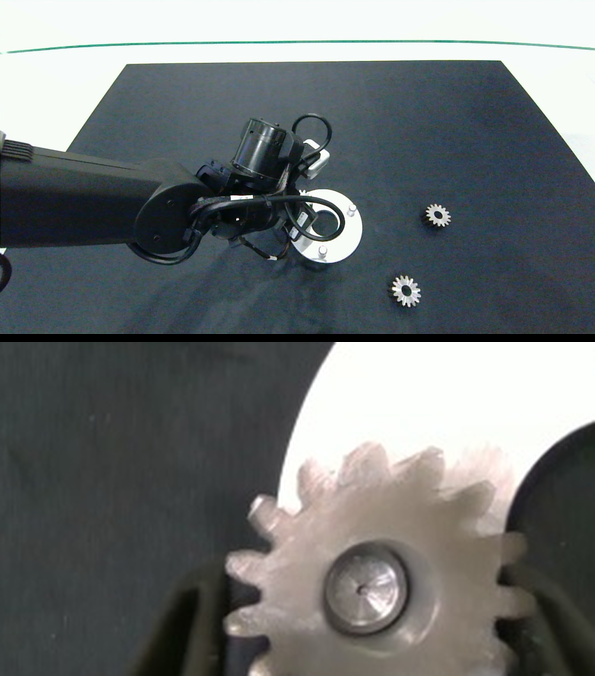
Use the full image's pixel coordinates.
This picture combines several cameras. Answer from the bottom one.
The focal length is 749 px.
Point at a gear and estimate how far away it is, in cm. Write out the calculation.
Location: (375, 607)
Edges: (250, 585), (523, 596)
Apparent span = √((523 - 250)² + (596 - 585)²) = 273 px
Real span ≈ 4.1 cm
Distance from the camera = focal length · real span / apparent span = 749 · 4.1 / 273 = 11.2 cm
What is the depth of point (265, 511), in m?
0.112
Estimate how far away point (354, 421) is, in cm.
13.9
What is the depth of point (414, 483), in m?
0.111
